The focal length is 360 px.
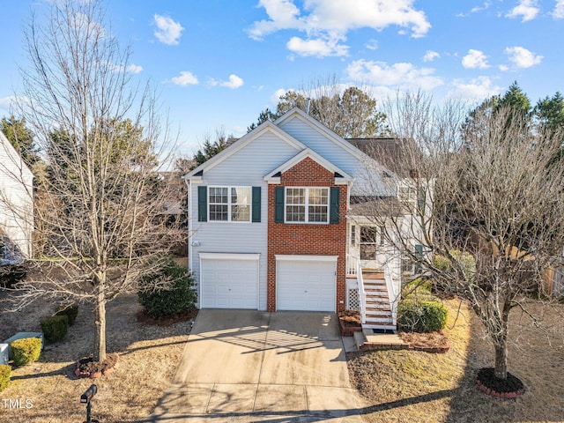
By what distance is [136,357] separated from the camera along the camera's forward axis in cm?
1098

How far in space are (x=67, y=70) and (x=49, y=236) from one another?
530 centimetres

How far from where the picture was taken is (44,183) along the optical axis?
976 centimetres

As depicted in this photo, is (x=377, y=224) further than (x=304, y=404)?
Yes

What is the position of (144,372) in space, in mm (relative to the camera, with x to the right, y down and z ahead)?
(-3916, 4567, 10250)

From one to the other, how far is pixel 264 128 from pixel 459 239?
8.18 meters

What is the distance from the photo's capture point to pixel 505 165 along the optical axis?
955cm

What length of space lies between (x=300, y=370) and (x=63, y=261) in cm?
723

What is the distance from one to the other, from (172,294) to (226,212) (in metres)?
3.77

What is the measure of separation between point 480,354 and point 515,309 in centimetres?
514

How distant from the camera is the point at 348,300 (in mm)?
14586

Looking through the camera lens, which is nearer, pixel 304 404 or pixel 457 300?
pixel 304 404

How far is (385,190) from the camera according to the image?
41.5 feet

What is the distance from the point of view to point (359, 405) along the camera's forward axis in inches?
350

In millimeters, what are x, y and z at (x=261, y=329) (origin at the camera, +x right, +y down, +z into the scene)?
(-757, 4298, 13188)

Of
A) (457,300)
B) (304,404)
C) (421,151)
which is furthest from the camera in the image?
(457,300)

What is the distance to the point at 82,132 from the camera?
951 cm

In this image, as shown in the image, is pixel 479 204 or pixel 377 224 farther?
pixel 377 224

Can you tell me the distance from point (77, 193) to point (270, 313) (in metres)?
8.24

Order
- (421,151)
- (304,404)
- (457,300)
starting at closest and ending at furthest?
(304,404)
(421,151)
(457,300)

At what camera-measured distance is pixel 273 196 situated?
47.5 feet

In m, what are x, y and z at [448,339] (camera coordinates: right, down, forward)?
(5.34, 4.12, 11.61)

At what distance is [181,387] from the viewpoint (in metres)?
9.61
